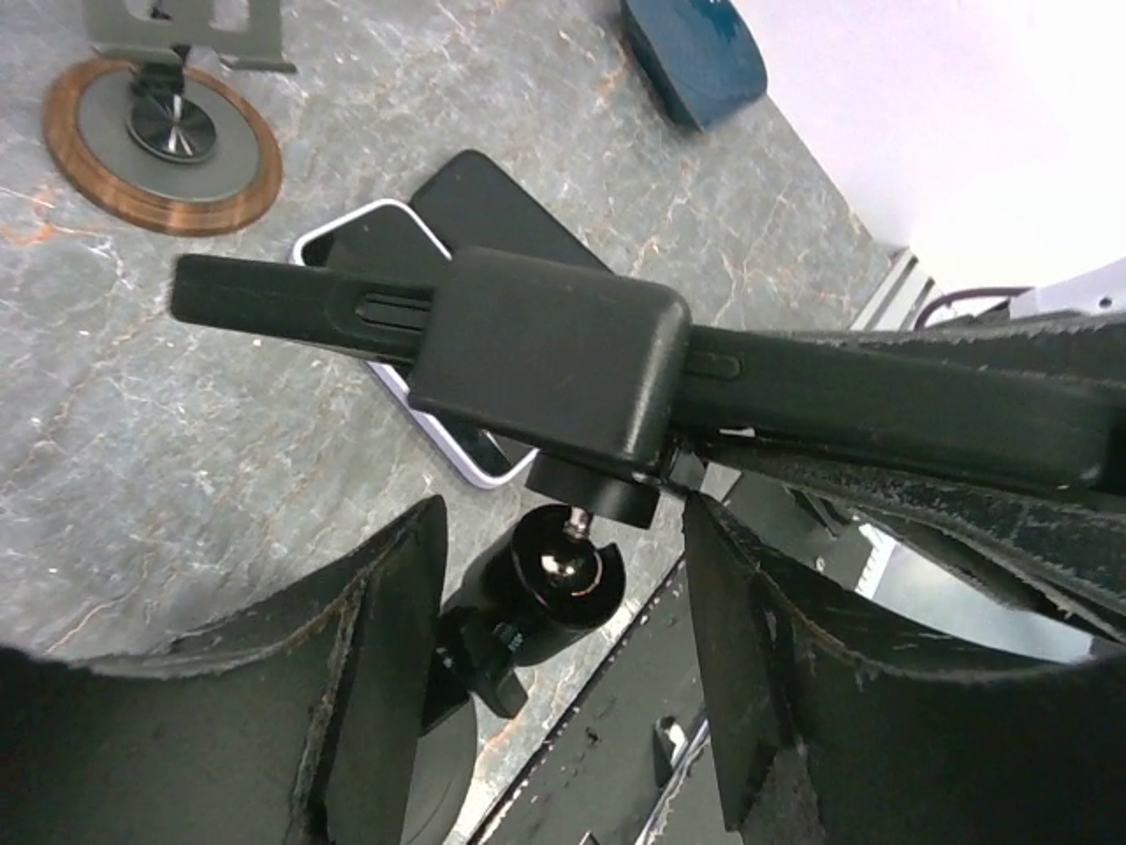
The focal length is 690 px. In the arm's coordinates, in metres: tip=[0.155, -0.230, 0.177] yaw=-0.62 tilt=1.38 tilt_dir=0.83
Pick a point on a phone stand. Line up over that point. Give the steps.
Phone stand: at (146, 132)
Where the gripper would land: (565, 511)
Error right in the image ≈ -0.121 m
Error up in the image ≈ 0.196 m
Image right, in the arm's axes = (cos(yaw), sin(yaw)) = (cos(-0.62), sin(-0.62)) = (0.814, -0.581)
Image up, in the arm's axes = (-sin(yaw), cos(yaw)) = (0.581, 0.814)
Move = error right × image right + error up × image up = -0.121 × (0.814, -0.581) + 0.196 × (0.581, 0.814) = (0.015, 0.230) m
Goal = tip + move = (0.155, -0.230) + (0.015, 0.230) = (0.170, 0.000) m
Length of the move = √(0.015² + 0.230²) = 0.230 m
Lined up before moving (within 0.02 m)? 0.230 ≥ 0.02, so no
